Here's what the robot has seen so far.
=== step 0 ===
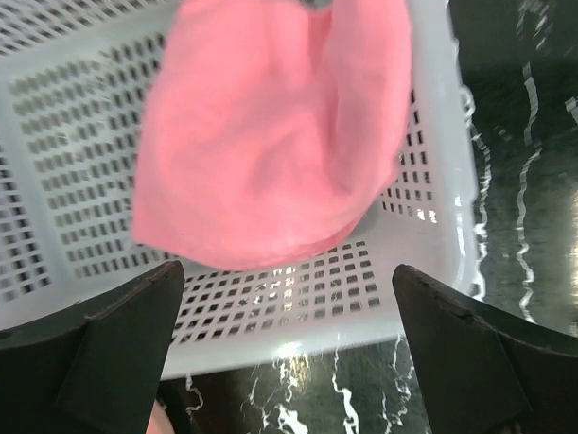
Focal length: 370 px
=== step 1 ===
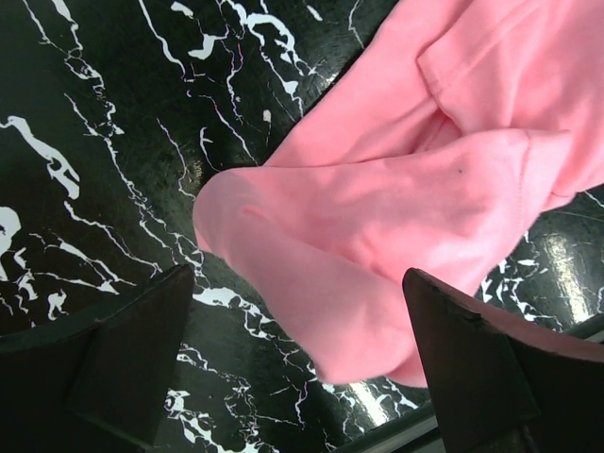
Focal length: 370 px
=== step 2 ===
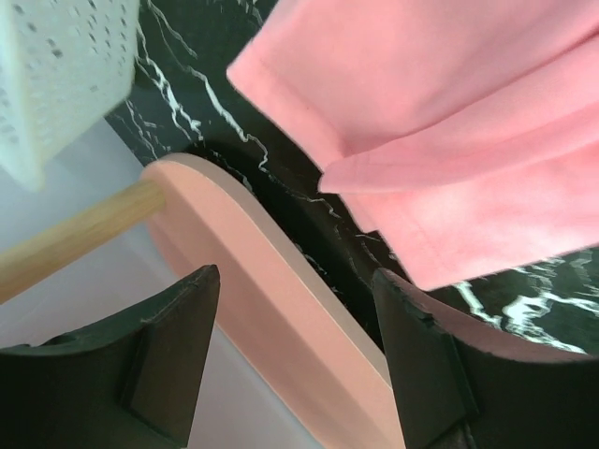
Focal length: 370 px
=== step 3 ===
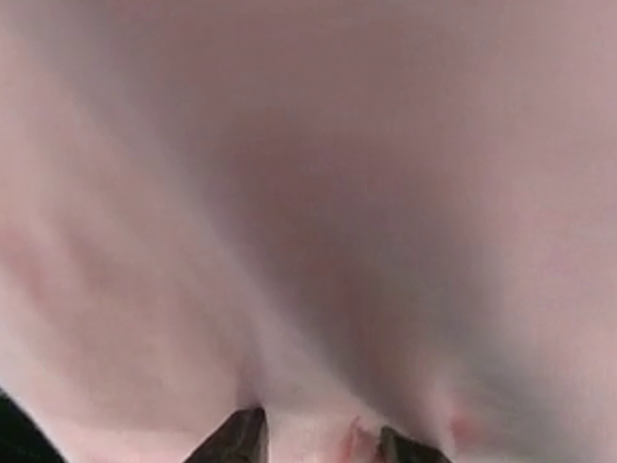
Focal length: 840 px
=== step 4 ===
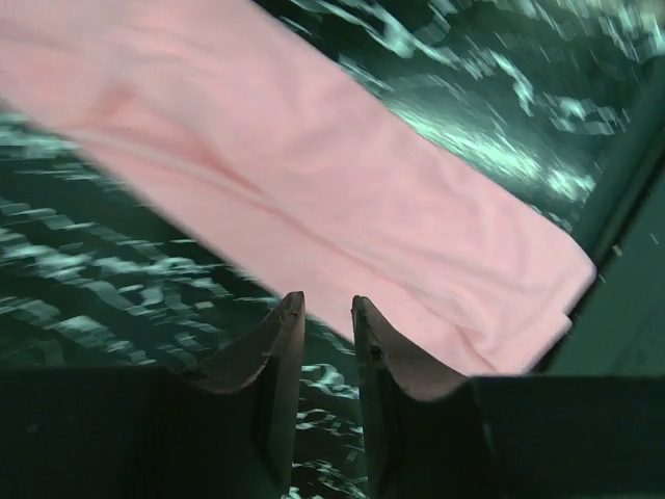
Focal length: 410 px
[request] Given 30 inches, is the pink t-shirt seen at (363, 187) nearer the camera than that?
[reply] yes
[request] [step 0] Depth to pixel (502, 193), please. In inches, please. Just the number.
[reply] 10.6
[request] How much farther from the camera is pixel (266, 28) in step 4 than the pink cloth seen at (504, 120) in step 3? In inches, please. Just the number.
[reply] 7.4
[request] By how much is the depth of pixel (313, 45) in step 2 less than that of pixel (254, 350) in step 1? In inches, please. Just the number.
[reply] 4.0
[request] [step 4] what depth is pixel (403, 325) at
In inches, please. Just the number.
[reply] 13.4
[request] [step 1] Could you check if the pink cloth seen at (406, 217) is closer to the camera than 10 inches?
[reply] yes
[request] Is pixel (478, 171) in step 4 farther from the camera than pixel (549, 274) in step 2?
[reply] yes
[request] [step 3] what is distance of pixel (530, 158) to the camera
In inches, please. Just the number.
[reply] 4.1
